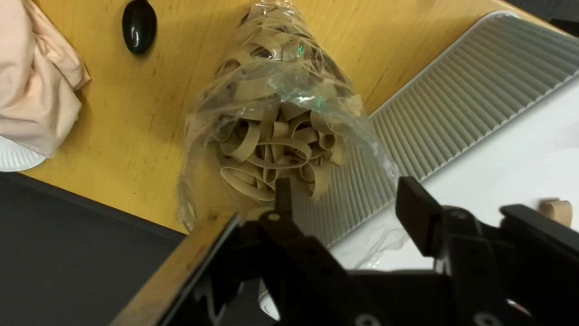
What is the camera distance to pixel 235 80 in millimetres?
201

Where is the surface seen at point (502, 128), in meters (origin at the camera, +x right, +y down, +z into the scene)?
(0.153, -0.025, 0.238)

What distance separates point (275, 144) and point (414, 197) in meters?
0.149

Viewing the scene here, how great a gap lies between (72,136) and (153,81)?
158 millimetres

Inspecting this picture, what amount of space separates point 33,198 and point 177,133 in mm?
279

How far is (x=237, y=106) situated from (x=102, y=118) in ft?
1.166

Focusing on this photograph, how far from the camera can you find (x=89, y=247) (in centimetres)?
52.4

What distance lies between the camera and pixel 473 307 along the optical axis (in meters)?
0.071

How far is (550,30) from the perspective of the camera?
0.867 feet

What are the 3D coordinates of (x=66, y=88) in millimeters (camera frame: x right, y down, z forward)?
(-257, -87, 383)

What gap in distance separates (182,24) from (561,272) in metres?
0.389

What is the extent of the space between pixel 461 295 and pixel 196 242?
0.076 m

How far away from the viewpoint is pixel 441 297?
0.276ft

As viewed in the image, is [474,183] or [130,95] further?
[130,95]

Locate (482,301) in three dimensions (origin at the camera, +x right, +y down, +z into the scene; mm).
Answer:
(42, 30, 73)

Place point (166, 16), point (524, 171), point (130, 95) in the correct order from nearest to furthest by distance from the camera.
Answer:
1. point (524, 171)
2. point (166, 16)
3. point (130, 95)

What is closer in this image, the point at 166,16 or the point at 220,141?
the point at 220,141

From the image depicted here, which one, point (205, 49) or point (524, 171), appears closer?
point (524, 171)

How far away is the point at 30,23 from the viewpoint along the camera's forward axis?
13.52 inches

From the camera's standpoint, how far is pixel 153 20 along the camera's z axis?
368 millimetres

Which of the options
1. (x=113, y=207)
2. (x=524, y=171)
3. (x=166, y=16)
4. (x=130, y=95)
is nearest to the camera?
(x=524, y=171)

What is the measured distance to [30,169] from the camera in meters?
0.505

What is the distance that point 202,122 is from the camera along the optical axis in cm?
17.7
